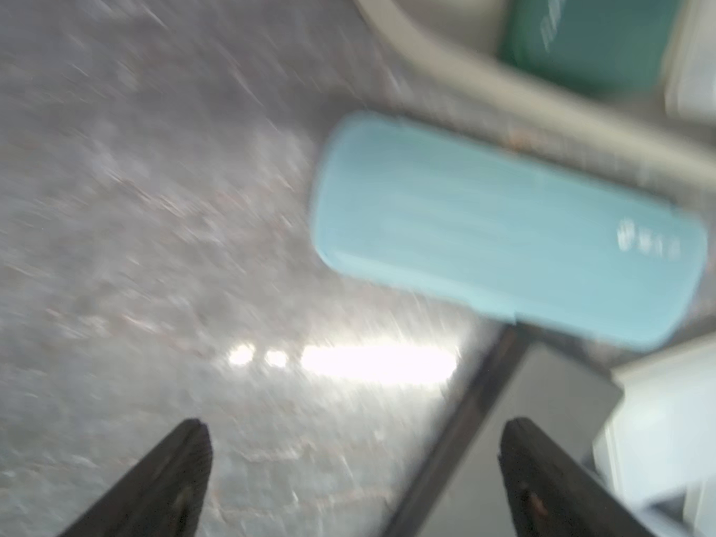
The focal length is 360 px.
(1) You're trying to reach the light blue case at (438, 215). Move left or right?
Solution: right
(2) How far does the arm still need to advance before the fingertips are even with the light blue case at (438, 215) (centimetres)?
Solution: 10.7 cm
